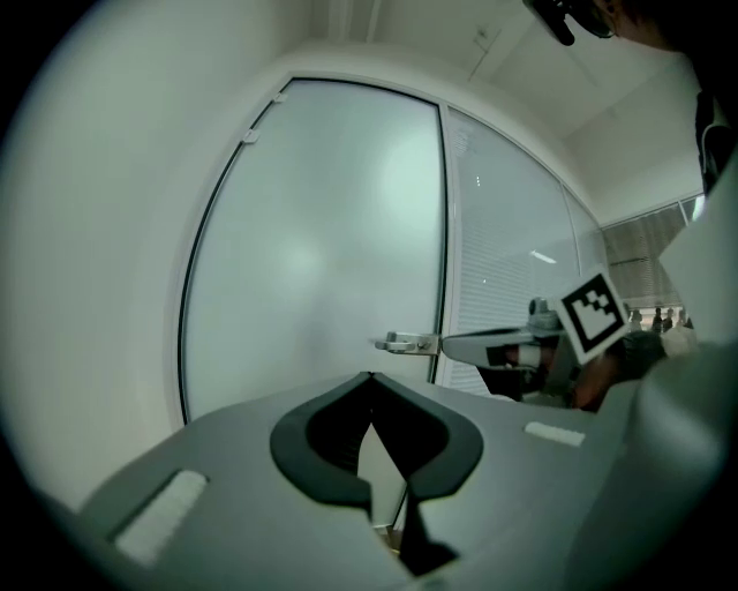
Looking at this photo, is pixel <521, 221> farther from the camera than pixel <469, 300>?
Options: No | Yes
Yes
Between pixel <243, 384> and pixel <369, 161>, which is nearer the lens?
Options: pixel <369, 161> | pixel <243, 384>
pixel <243, 384>
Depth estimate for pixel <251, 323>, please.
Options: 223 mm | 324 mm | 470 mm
470 mm
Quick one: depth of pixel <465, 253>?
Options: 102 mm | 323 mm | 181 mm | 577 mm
577 mm
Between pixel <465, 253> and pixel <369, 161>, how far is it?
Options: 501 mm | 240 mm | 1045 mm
501 mm
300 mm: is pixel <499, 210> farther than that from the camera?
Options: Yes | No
Yes
